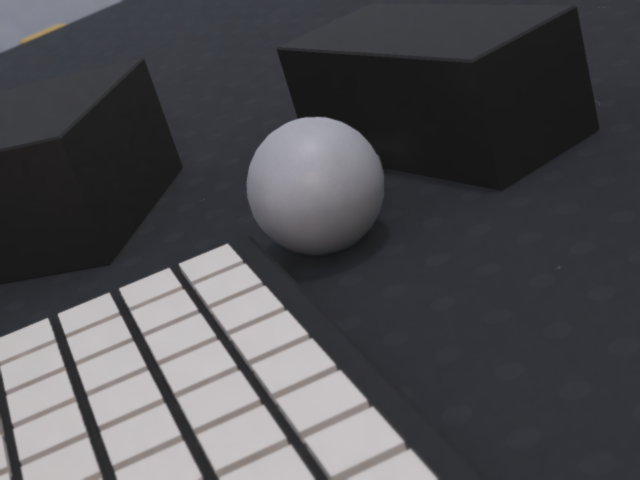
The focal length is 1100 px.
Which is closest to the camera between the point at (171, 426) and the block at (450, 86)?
the point at (171, 426)
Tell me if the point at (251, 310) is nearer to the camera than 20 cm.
no
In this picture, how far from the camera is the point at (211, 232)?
39.0 cm
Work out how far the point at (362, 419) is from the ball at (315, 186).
10.8 cm
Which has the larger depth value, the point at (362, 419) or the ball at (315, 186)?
the ball at (315, 186)
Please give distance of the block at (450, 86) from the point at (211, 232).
10.2 cm
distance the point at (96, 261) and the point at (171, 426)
15.4 cm
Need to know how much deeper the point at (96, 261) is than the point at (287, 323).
11.4 cm
